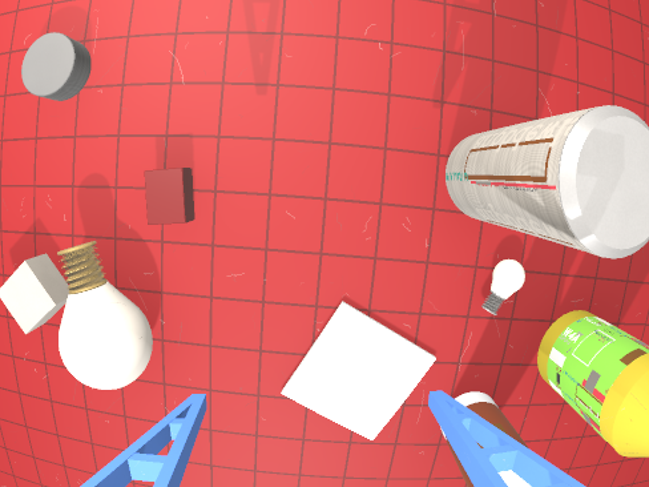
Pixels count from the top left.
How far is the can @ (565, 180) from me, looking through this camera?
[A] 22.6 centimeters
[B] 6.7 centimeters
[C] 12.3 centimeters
[C] 12.3 centimeters
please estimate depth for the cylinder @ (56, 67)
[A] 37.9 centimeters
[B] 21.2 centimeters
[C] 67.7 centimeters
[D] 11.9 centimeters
[B] 21.2 centimeters
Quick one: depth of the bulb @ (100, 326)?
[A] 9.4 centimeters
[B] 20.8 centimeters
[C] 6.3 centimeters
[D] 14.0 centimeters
[B] 20.8 centimeters
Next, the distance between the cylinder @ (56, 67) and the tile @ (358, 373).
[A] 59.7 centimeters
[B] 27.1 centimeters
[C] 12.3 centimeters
[B] 27.1 centimeters
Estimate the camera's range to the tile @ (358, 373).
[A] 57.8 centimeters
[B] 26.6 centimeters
[B] 26.6 centimeters
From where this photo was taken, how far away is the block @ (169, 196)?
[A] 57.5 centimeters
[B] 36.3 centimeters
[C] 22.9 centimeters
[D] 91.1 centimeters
[C] 22.9 centimeters
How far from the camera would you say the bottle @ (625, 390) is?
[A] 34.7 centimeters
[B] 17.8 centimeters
[B] 17.8 centimeters
